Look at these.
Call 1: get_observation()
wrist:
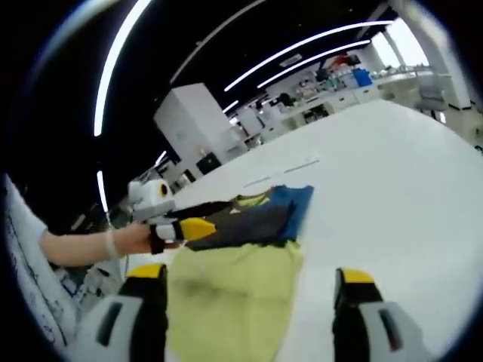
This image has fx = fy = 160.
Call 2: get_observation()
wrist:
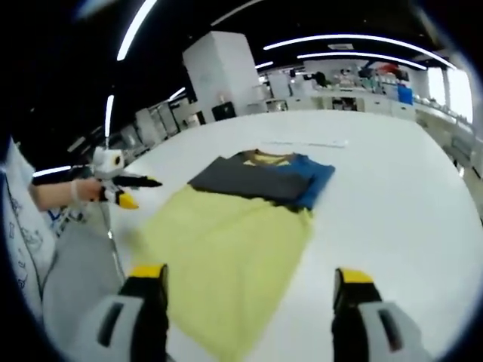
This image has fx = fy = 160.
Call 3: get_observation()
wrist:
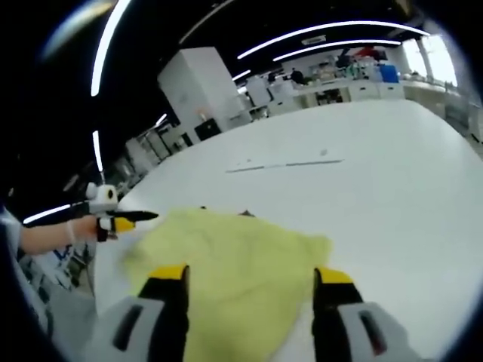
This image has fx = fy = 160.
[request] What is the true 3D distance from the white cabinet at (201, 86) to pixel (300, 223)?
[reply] 2.77 m
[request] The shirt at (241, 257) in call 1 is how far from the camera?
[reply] 0.26 m
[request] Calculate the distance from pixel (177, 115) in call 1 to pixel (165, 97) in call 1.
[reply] 0.50 m
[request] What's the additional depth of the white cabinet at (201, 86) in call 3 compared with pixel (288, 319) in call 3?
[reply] 2.00 m
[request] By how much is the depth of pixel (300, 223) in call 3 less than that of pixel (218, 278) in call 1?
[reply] 0.05 m
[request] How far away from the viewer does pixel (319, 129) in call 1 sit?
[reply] 0.65 m
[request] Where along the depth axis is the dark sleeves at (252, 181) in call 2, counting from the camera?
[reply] 0.34 m
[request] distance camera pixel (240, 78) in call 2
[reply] 2.33 m
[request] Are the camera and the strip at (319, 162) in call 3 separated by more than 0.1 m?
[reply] yep
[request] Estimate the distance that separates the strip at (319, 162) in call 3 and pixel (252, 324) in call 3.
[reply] 0.29 m
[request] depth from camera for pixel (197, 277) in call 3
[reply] 0.17 m
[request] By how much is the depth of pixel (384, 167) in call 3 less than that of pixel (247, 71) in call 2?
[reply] 2.19 m
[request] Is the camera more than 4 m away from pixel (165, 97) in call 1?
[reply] nope
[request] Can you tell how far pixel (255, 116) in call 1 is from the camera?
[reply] 2.27 m
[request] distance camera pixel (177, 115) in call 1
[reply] 2.58 m
